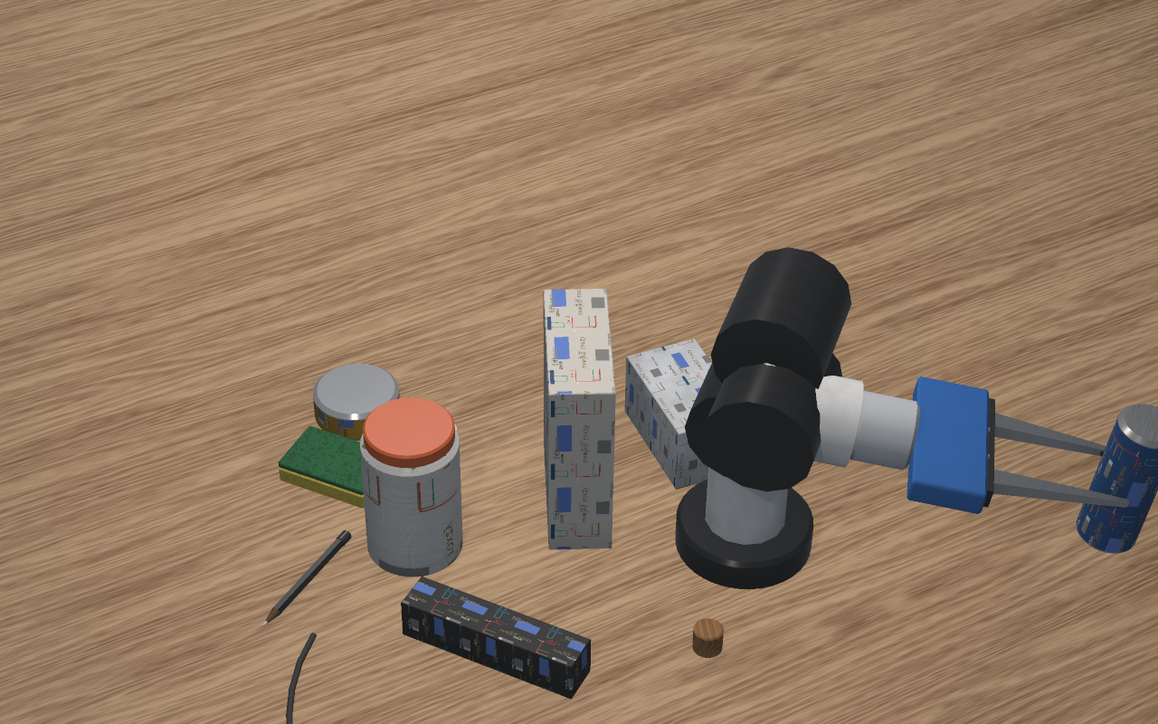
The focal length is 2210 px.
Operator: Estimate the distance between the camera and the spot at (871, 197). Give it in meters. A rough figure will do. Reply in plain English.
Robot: Approximately 2.5 m.
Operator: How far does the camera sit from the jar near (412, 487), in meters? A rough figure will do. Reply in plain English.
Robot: Its depth is about 2.0 m.
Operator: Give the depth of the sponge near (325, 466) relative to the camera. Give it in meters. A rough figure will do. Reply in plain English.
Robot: Somewhere near 2.1 m.
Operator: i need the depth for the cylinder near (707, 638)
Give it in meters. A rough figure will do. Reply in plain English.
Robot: Roughly 1.9 m.
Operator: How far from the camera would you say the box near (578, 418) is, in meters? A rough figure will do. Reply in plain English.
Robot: Roughly 2.0 m.
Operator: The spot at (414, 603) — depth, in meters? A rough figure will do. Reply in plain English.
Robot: Estimated at 1.9 m.
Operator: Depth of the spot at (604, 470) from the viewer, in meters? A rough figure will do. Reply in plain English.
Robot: Roughly 2.0 m.
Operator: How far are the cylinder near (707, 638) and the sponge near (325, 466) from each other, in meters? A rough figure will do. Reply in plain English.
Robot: About 0.4 m apart.
